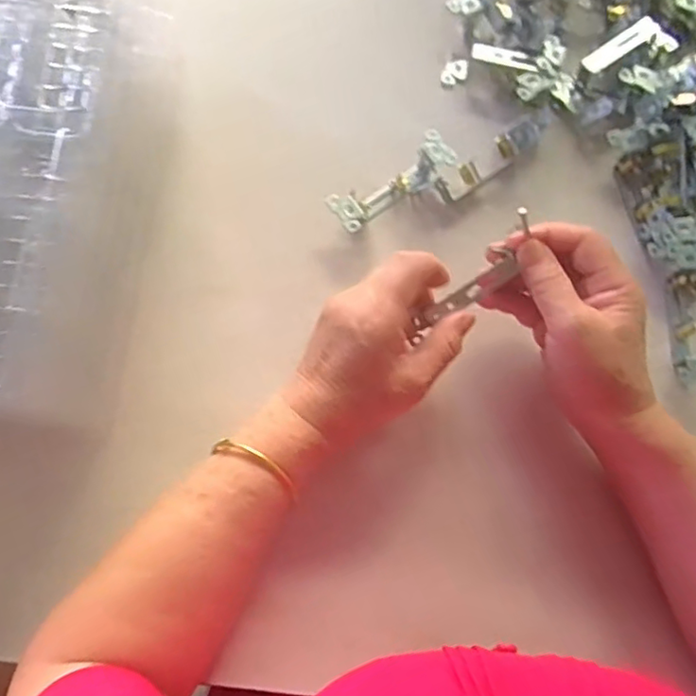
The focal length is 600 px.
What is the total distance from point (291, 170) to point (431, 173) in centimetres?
11.6

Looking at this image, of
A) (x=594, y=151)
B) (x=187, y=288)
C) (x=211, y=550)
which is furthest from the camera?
(x=594, y=151)

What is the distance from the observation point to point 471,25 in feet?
1.734

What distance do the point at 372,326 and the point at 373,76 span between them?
287 millimetres

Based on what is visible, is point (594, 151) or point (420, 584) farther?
point (594, 151)

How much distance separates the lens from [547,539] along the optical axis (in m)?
0.421

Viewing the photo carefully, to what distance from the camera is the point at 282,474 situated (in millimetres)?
377

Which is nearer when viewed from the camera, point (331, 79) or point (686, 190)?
point (686, 190)

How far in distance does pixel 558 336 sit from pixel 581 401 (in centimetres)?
4.5

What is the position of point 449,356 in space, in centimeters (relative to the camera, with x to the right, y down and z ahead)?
(6.5, 0.7, 39.5)

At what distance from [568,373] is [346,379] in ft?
0.466

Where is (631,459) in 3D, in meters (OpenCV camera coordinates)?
(0.177, 0.071, 0.382)

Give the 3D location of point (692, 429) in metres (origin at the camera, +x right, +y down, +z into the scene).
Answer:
(0.265, 0.064, 0.474)

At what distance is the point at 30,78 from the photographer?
1.270 feet

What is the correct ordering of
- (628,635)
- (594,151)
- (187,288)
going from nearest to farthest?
(628,635) < (187,288) < (594,151)

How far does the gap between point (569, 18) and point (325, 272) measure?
31.6 centimetres

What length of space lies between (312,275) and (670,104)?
32.2 cm

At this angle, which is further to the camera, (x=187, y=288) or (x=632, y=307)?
(x=187, y=288)

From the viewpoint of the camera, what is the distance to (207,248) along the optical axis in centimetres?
47.4

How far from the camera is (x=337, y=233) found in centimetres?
48.7

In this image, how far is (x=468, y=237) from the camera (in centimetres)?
49.7

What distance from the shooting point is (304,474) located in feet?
1.261

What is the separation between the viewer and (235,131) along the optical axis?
1.692 ft
